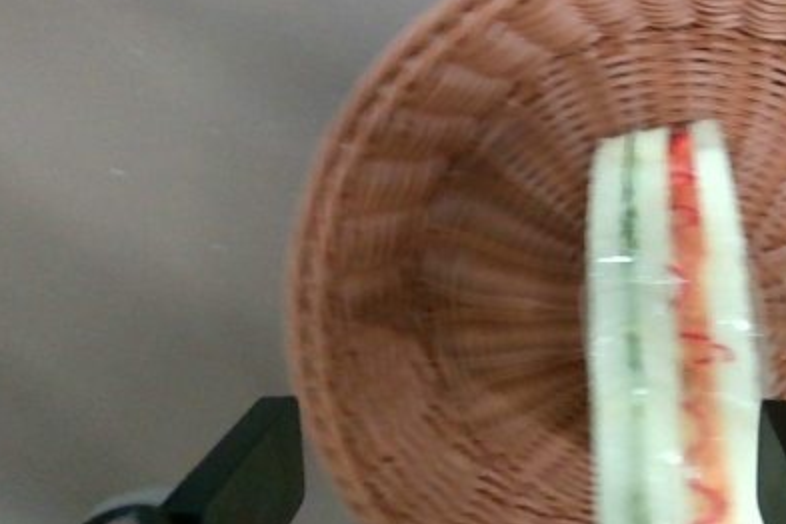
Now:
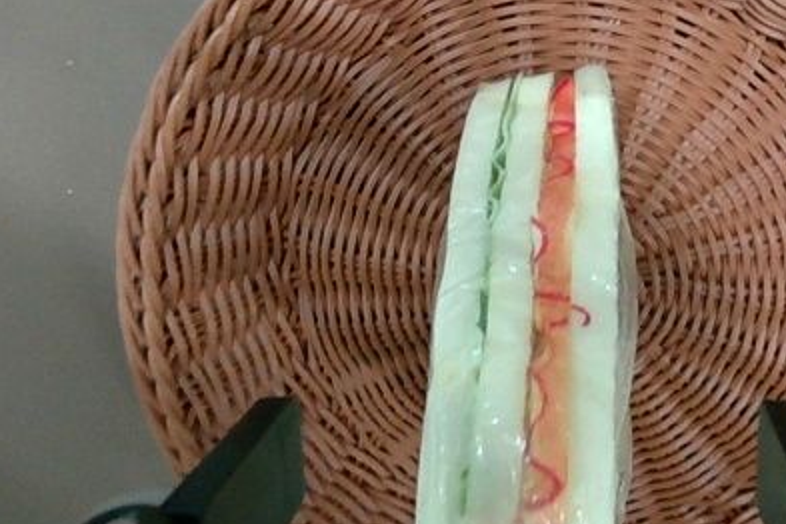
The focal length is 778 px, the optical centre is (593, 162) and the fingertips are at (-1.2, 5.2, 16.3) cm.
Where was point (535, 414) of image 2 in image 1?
[695, 444]
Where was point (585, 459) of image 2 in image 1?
[742, 480]
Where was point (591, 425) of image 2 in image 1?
[744, 451]
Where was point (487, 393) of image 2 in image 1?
[650, 427]
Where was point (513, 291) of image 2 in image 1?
[659, 333]
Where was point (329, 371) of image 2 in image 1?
[463, 400]
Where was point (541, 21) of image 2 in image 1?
[650, 77]
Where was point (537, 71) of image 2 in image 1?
[650, 124]
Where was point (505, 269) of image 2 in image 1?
[649, 313]
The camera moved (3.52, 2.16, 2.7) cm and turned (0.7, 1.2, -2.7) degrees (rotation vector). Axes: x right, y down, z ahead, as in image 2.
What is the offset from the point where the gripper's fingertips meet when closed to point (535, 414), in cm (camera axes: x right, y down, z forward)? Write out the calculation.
In image 1: (695, 444)
Lens distortion: small
Without the rotation = (695, 444) rotated by (-0.7, -1.2, 2.7) degrees = (665, 458)
Parallax in x = 665 - 535 = 130 px
Pixels from centre = 665 - 593 = 72 px
Depth = (focal length × move right - pixels from centre × move ahead) / parallax = (778 × 3.52 - 72 × 2.7) / 130 = (2738.56 - 194.4) / 130 = 2544.16 / 130 = 19.6 cm
Right of the camera = (x - centre x) × depth / focal length = (535 - 593) × 19.6 / 778 = -1.5 cm
Down from the camera = (y - centre y) × depth / focal length = (414 - 162) × 19.6 / 778 = 6.3 cm
From the fingertips = (right, down, depth) - fingertips = (-1.5, 6.3, 19.6) - (-1.2, 5.2, 16.3) = (-0.3, 1.1, 3.3) cm
Between the fingers? no
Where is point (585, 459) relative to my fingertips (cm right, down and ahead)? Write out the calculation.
In image 1: (742, 480)
Lens distortion: small
Without the rotation = (742, 480) rotated by (-0.7, -1.2, 2.7) degrees = (711, 496)
Parallax in x = 711 - 585 = 126 px
Pixels from centre = 711 - 593 = 118 px
Depth = (focal length × move right - pixels from centre × move ahead) / parallax = (778 × 3.52 - 118 × 2.7) / 126 = (2738.56 - 318.6) / 126 = 2419.96 / 126 = 19.2 cm
Right of the camera = (x - centre x) × depth / focal length = (585 - 593) × 19.2 / 778 = -0.2 cm
Down from the camera = (y - centre y) × depth / focal length = (459 - 162) × 19.2 / 778 = 7.3 cm
From the fingertips = (right, down, depth) - fingertips = (-0.2, 7.3, 19.2) - (-1.2, 5.2, 16.3) = (1.0, 2.1, 2.9) cm
Between the fingers? no
